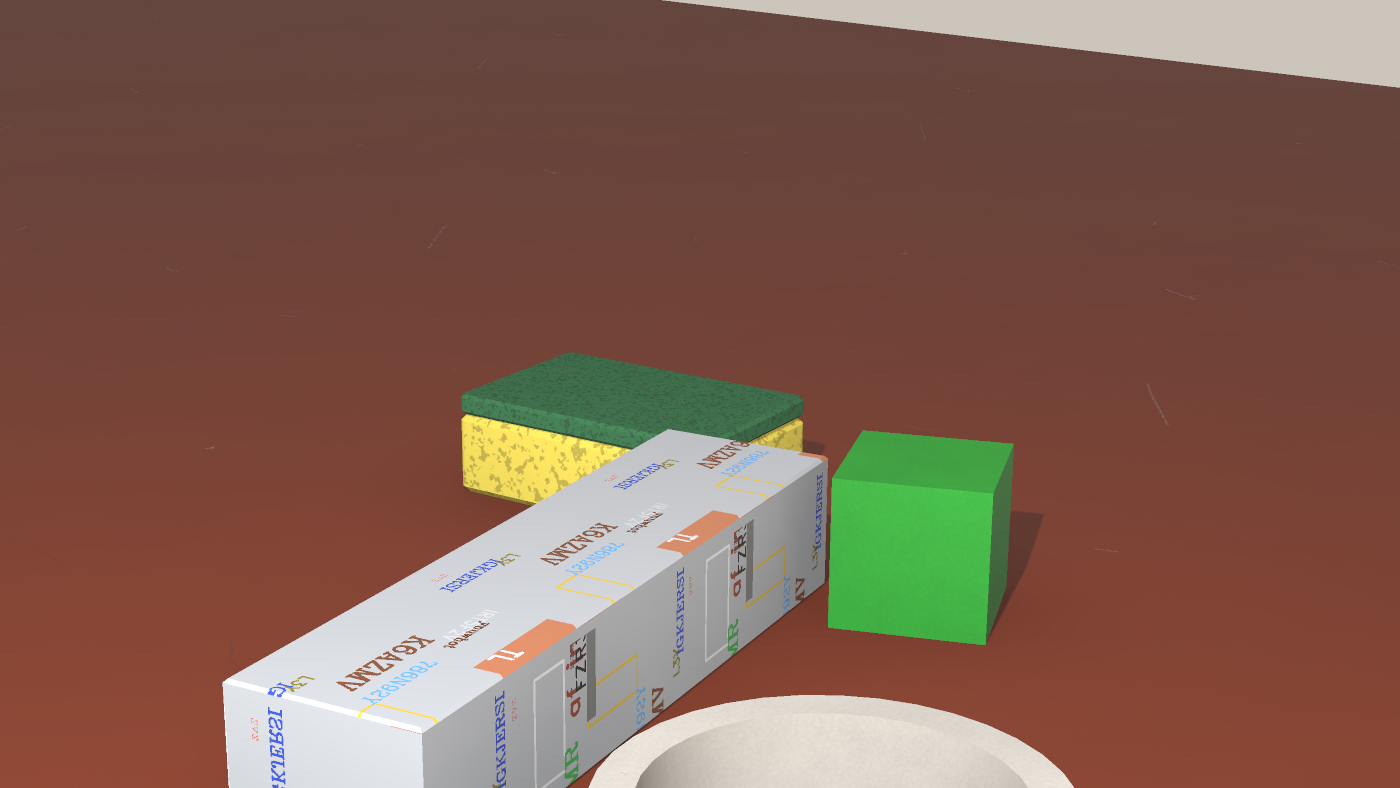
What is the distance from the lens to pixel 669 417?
2.027 feet

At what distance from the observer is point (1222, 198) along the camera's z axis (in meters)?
1.058

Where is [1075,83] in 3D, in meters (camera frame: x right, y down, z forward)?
(0.240, -0.199, 1.396)

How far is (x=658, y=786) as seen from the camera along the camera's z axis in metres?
0.431

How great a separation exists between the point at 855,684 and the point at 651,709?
53mm

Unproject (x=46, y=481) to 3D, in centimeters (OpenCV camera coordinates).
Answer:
(-19.5, 2.6, 65.2)

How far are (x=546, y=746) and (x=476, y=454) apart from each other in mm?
195

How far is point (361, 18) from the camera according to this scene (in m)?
1.670

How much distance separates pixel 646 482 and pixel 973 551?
0.083m

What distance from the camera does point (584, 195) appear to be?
3.453ft

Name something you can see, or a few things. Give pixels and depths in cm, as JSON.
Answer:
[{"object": "cube", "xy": [920, 536], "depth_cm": 53.8}]

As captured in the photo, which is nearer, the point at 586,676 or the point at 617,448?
the point at 586,676

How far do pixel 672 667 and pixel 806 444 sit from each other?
198mm

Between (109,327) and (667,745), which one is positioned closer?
(667,745)

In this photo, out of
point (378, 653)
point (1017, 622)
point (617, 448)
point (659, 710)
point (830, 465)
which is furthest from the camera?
point (830, 465)

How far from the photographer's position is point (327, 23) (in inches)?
64.61

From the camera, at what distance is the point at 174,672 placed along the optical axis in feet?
1.713

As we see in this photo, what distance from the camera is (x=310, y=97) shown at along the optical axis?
1.319 m
